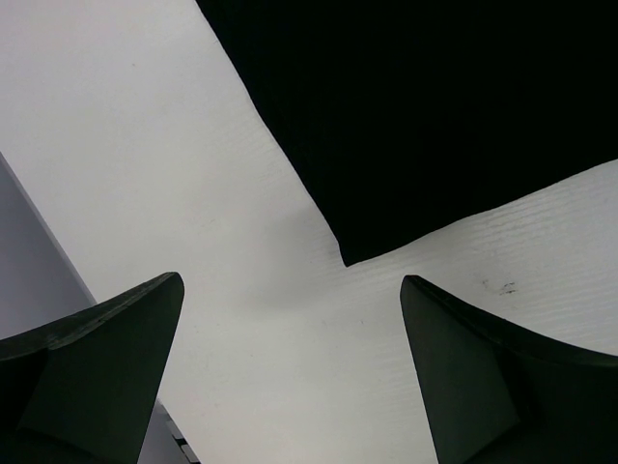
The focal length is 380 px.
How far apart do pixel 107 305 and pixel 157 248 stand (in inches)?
6.59

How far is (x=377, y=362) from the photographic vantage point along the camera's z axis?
9.53 inches

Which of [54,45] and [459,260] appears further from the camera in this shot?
[54,45]

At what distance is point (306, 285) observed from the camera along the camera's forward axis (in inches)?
9.37

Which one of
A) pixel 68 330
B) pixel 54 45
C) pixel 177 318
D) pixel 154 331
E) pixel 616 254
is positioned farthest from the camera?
pixel 54 45

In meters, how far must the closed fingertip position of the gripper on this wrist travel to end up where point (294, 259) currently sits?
0.085

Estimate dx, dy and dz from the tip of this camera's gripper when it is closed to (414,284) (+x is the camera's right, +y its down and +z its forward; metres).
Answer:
(0.044, -0.001, -0.017)

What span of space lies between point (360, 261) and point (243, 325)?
0.100m

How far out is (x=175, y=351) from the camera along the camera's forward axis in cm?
29.6

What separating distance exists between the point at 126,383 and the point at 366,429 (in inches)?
8.15

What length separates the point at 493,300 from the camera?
20.5cm

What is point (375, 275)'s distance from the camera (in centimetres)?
22.2

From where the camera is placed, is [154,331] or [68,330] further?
[154,331]

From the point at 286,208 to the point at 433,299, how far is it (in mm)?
126

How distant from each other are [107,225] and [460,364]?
0.259 metres

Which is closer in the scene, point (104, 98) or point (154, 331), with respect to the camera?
point (154, 331)

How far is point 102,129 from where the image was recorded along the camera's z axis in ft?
0.802

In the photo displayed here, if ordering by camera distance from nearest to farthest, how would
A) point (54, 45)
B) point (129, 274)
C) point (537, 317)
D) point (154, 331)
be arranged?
1. point (154, 331)
2. point (537, 317)
3. point (54, 45)
4. point (129, 274)

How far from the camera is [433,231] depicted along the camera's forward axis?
200 millimetres

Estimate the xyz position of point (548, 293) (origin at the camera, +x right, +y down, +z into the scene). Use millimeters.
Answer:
(127, 29, 195)

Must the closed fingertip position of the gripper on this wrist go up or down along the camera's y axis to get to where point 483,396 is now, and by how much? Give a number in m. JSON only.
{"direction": "down", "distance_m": 0.017}

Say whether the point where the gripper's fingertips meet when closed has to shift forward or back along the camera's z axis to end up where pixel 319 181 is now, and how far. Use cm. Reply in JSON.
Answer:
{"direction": "forward", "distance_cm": 6.1}

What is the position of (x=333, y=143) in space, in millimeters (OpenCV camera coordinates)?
(15, -50, 200)

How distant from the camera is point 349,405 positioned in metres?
0.261

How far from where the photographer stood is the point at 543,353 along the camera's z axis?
7.1 cm

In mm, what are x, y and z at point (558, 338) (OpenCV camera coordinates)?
(137, 54, 201)

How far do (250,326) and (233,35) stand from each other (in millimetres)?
181
